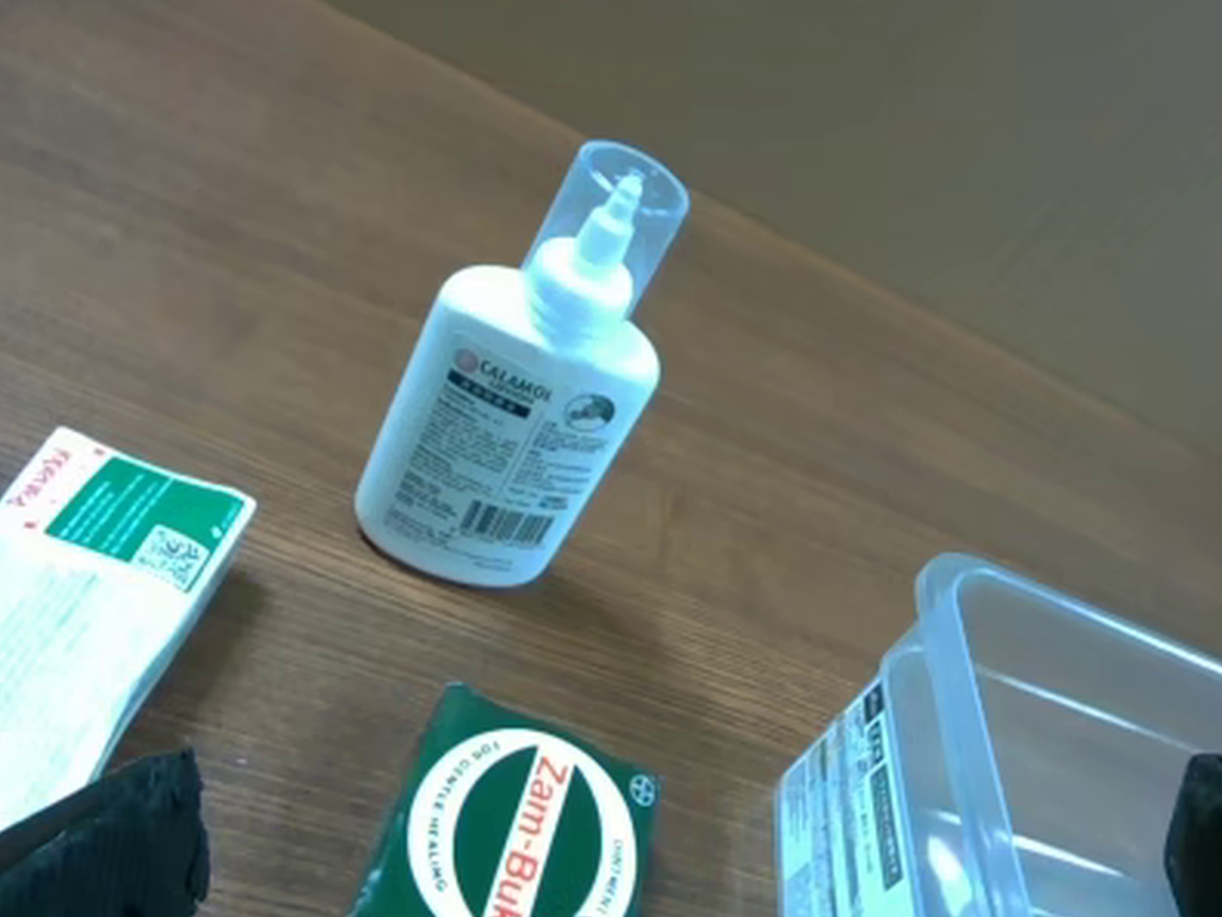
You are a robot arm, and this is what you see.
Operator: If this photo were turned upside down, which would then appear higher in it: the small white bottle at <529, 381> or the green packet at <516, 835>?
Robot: the green packet
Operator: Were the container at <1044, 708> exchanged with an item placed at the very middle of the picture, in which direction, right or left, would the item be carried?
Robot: right
